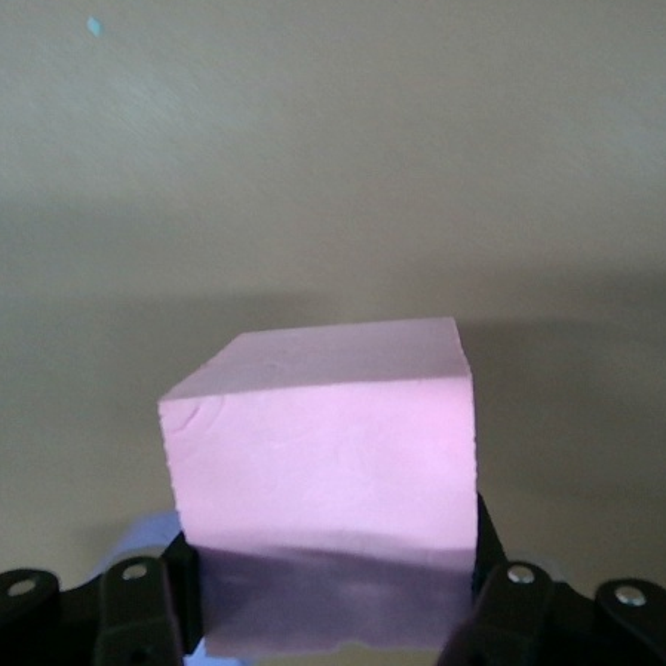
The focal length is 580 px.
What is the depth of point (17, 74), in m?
0.259
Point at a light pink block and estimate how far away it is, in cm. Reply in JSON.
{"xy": [321, 442], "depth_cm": 11.6}
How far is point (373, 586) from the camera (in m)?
0.122
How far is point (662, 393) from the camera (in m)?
0.279
